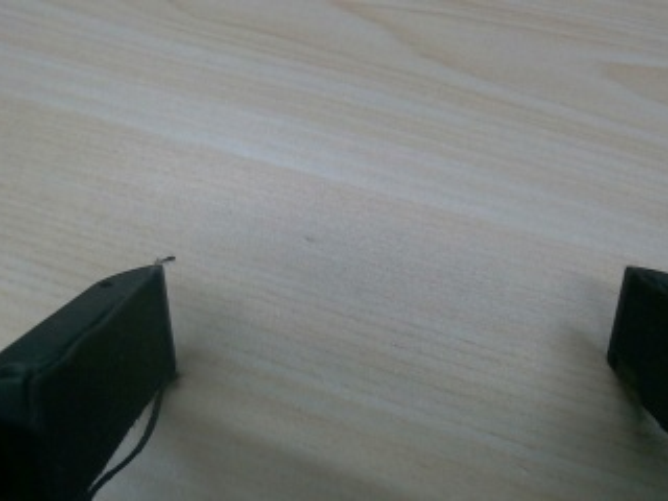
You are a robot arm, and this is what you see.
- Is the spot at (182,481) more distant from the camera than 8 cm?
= Yes
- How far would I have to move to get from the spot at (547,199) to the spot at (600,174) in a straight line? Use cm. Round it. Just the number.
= 2
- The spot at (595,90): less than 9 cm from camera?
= No
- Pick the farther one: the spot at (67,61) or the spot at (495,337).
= spot at (67,61)
